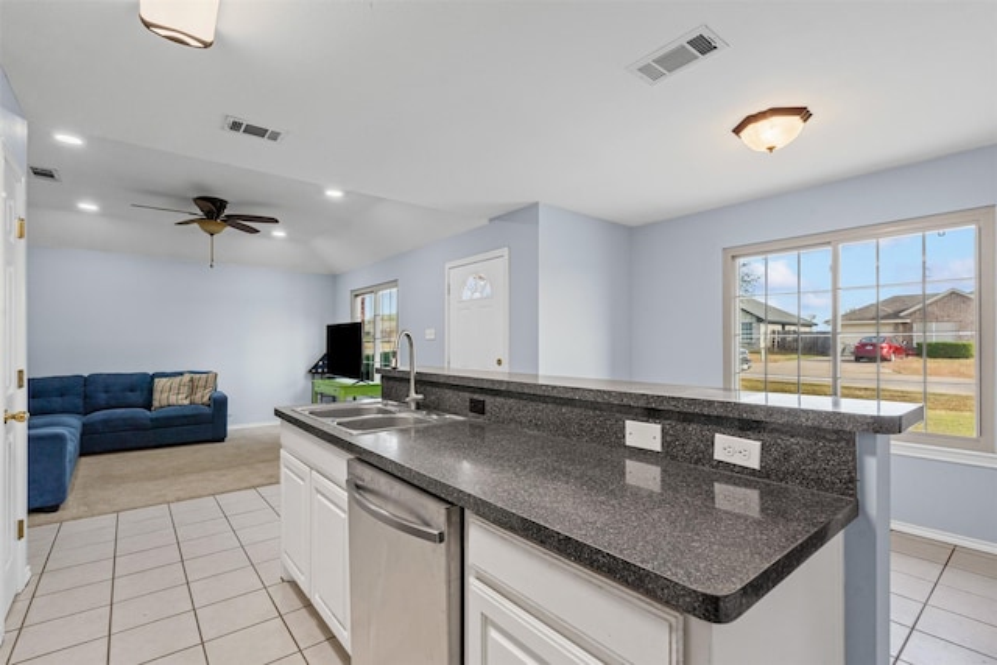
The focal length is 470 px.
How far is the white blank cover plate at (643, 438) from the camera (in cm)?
148.2
